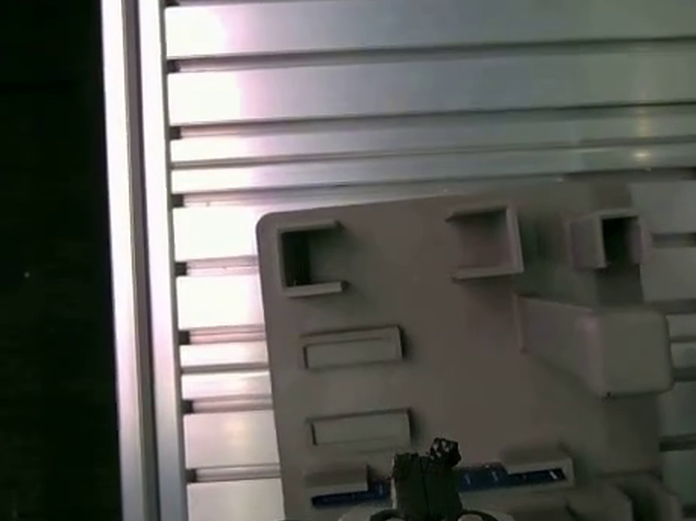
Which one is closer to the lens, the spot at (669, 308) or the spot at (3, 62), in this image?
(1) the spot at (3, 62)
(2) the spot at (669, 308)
(2)
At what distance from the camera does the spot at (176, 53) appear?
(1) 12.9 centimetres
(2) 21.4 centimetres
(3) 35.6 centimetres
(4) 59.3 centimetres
(3)
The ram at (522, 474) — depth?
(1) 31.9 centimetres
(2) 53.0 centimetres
(1)
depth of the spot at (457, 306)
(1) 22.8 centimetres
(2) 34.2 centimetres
(2)
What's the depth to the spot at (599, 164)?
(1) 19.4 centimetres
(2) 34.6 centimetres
(2)
